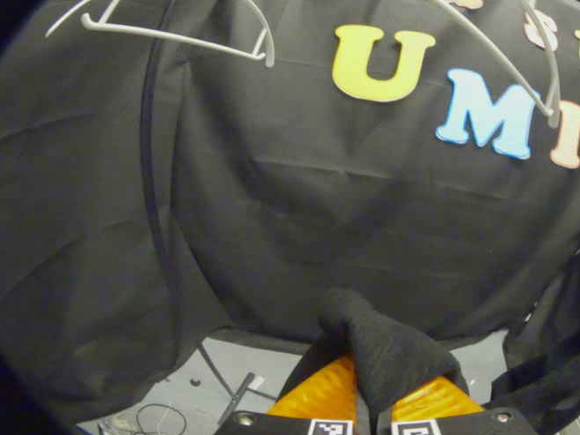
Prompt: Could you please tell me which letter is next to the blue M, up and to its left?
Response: The yellow letter U is up and to the left of the blue M.

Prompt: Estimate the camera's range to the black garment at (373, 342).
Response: About 9.9 cm

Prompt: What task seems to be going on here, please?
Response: Handling a piece of clothing, perhaps to hang it up

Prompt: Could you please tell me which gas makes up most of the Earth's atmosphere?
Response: Nitrogen

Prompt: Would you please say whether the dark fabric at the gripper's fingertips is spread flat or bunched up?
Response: The dark fabric at the fingertips is bunched up.

